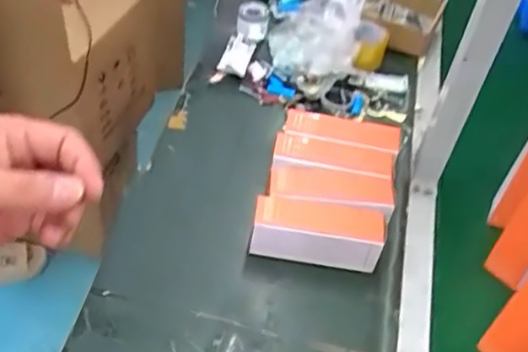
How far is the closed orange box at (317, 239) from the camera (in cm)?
88.3
